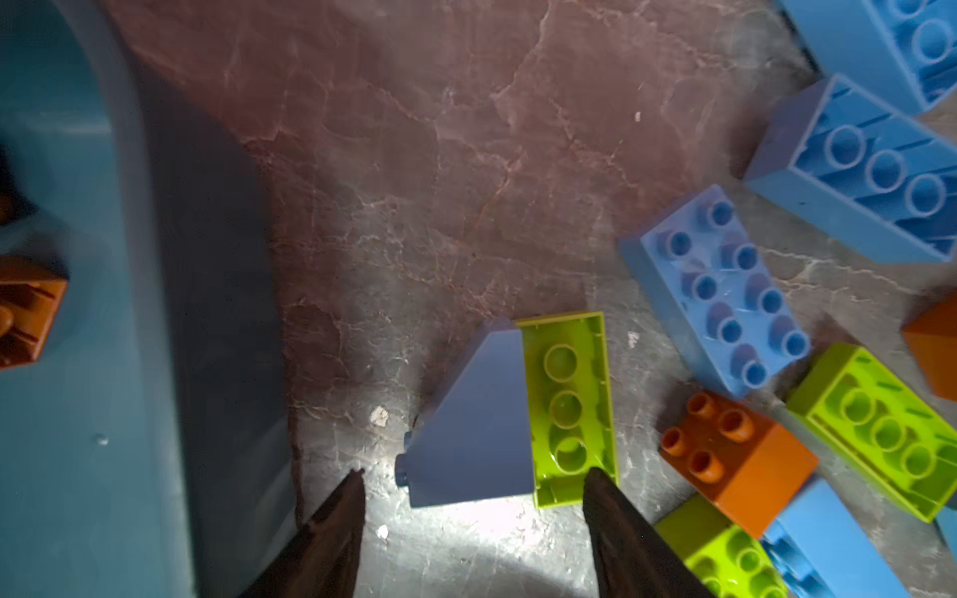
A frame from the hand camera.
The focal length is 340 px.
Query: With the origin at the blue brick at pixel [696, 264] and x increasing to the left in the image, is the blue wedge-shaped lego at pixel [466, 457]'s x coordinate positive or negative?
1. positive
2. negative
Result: 1. positive
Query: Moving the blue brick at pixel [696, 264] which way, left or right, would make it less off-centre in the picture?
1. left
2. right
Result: 1. left
